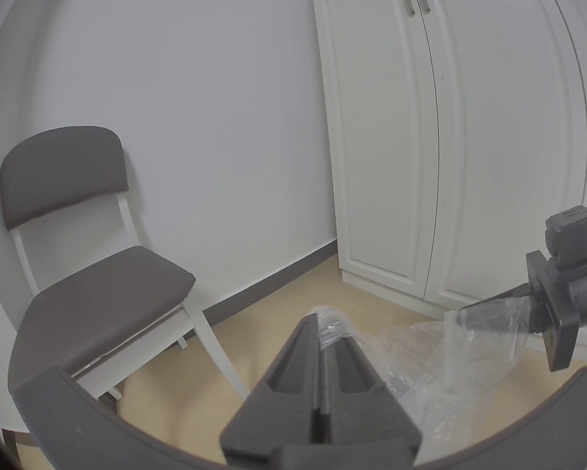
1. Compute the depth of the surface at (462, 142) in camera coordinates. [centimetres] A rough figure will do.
33 centimetres
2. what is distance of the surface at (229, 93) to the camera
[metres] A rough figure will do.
0.59 metres
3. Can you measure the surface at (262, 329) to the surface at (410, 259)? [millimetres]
605 millimetres
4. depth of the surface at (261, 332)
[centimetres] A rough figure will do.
71 centimetres
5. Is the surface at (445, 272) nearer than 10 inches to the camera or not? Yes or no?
no
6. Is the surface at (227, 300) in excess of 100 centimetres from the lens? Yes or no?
no
